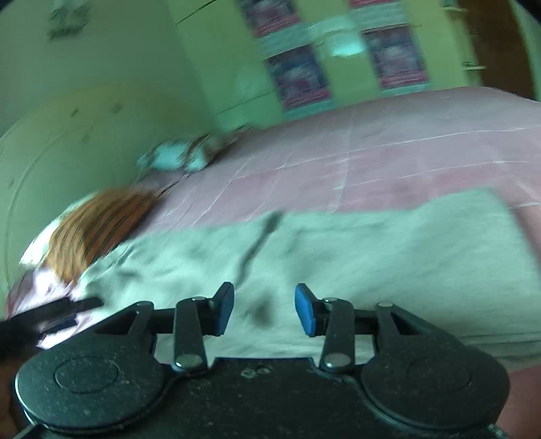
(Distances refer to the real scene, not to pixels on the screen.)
Measured point to point, the spot at (159, 55) and the spot at (245, 92) are seventy-six centimetres apart.
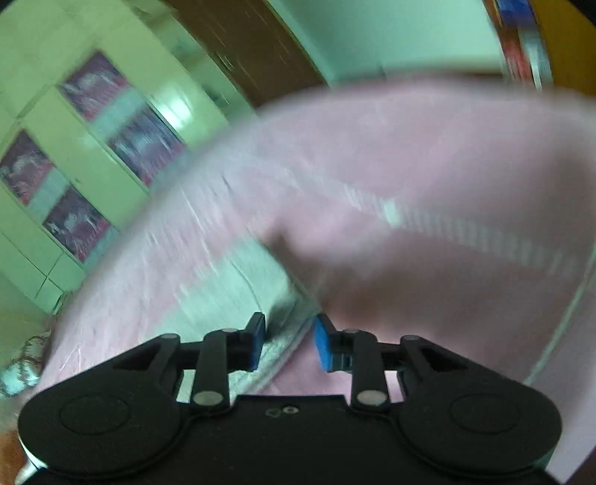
Measured point to point, the spot at (399, 68) and the spot at (202, 75) are one hundred sixty-two centimetres apart.
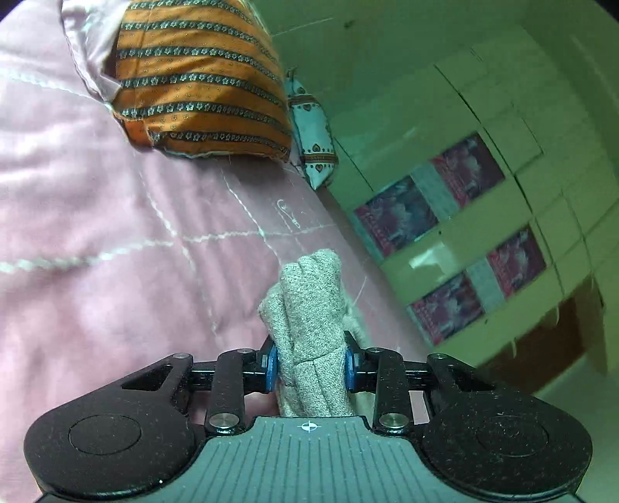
Measured point to point, the spot at (111, 156) and the spot at (265, 288) are fourteen centimetres apart.
